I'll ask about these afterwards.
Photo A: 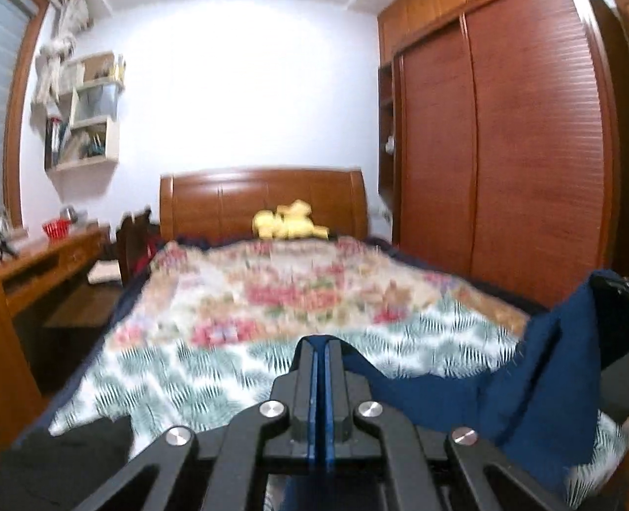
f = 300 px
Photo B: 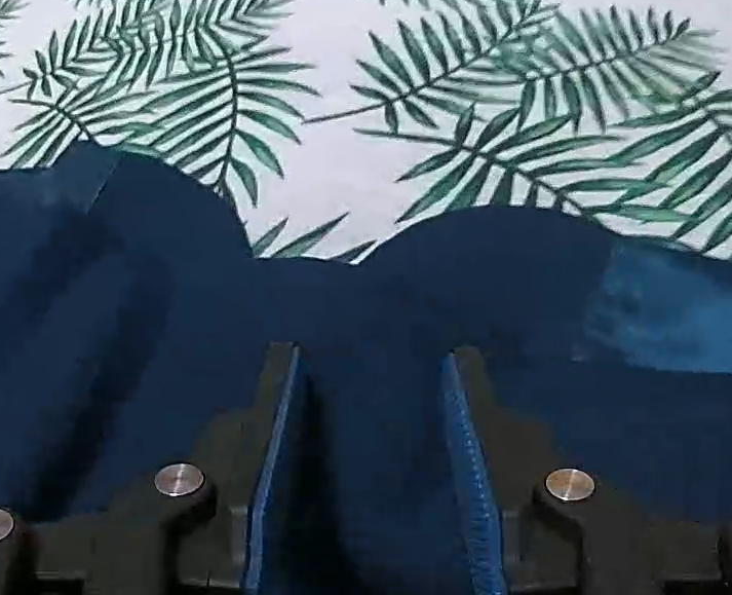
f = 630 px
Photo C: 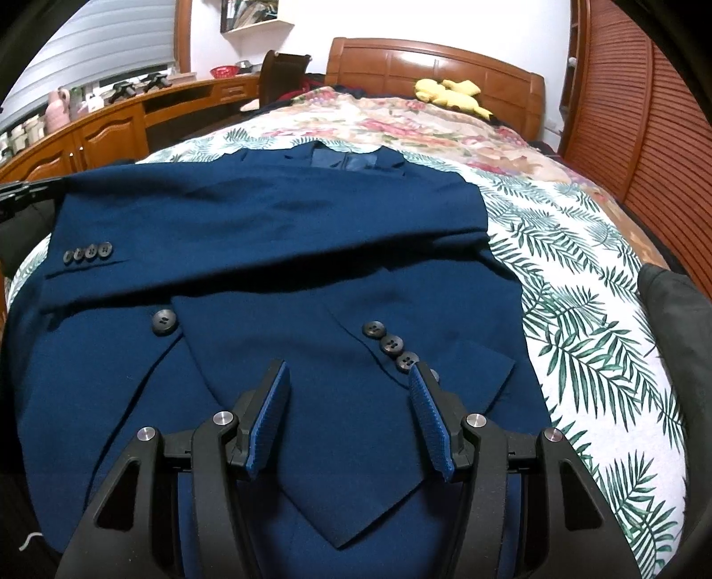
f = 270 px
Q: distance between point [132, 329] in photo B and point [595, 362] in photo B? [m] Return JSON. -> {"value_m": 0.14}
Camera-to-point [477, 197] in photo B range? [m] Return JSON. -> {"value_m": 0.21}
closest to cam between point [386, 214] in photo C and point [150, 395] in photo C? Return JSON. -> {"value": "point [150, 395] in photo C"}
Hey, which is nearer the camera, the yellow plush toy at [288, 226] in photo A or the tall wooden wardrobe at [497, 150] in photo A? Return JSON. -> {"value": "tall wooden wardrobe"}
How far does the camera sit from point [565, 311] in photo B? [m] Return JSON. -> {"value_m": 0.18}
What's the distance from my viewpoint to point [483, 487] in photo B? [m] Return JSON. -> {"value_m": 0.08}
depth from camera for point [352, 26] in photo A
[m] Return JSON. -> {"value_m": 1.97}
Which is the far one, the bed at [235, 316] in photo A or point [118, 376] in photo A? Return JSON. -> {"value": "bed at [235, 316] in photo A"}
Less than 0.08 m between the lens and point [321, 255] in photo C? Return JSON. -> {"value": false}
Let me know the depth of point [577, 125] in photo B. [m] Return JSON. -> {"value_m": 0.22}
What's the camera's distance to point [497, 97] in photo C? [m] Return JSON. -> {"value_m": 1.18}
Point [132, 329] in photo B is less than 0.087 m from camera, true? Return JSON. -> {"value": false}
